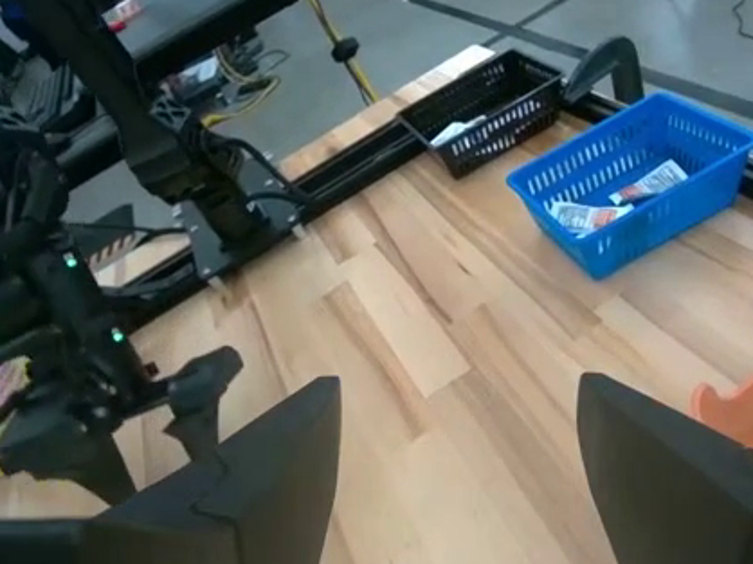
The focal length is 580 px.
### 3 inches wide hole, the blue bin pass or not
no

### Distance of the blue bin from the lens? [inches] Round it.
~20 inches

